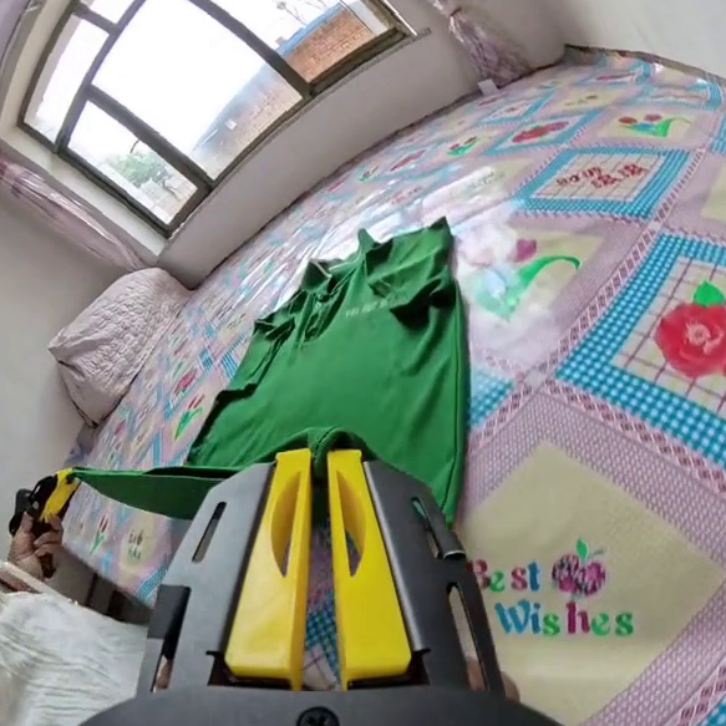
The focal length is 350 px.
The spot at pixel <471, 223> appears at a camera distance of 26 inches.
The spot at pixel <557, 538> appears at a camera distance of 9 inches.
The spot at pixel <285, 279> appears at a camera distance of 46 inches.
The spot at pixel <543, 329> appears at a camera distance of 15 inches.
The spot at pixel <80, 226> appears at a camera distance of 93 inches.
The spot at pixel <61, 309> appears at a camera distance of 97 inches.
